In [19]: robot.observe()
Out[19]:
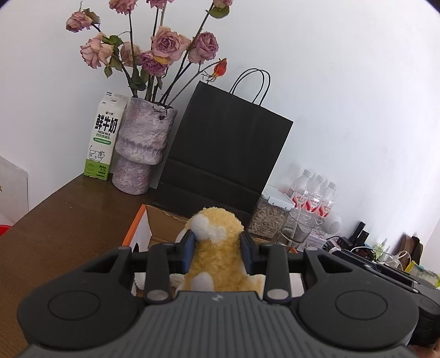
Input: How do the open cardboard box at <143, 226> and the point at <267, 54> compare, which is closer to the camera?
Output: The open cardboard box at <143, 226>.
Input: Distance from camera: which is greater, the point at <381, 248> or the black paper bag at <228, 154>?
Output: The point at <381, 248>.
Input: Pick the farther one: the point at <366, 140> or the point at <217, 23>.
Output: The point at <366, 140>.
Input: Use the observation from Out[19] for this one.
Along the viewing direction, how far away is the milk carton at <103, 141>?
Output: 18.5 inches.
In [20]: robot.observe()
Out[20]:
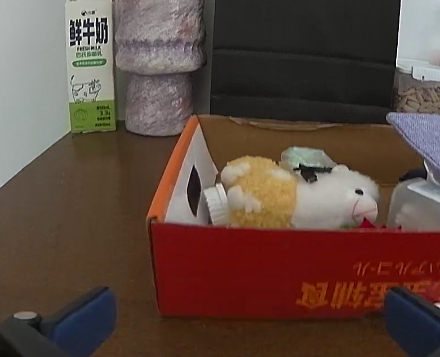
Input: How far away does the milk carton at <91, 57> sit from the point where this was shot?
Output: 23.3 inches.
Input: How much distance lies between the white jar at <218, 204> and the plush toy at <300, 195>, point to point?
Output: 2.6 inches.
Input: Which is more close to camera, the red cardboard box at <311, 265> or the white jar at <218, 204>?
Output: The red cardboard box.
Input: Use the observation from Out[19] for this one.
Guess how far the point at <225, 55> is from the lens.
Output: 20.2 inches.
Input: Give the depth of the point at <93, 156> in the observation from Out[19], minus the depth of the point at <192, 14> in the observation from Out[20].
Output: -3.1 inches.
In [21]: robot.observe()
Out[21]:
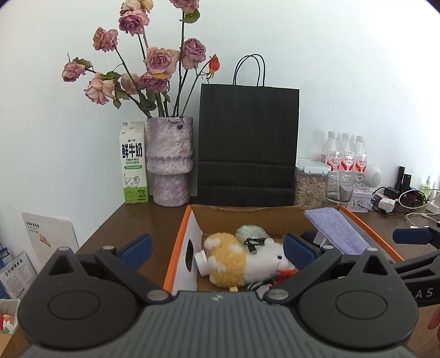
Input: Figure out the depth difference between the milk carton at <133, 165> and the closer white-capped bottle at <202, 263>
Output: 10.3 inches.
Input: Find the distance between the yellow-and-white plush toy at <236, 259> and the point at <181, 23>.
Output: 26.6 inches.
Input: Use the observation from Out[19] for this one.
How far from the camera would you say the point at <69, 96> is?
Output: 19.7 inches.
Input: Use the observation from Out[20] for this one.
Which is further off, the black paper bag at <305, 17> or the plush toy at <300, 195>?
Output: The black paper bag.
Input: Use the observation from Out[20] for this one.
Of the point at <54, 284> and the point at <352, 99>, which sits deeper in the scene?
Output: The point at <352, 99>.
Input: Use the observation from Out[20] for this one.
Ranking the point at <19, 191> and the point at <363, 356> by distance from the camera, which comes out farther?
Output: The point at <19, 191>.
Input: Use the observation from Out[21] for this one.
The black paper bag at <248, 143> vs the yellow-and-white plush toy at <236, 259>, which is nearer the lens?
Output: The yellow-and-white plush toy.
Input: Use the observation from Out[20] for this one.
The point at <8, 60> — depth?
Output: 27.7 inches.
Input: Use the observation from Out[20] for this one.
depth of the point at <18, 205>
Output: 15.9 inches.
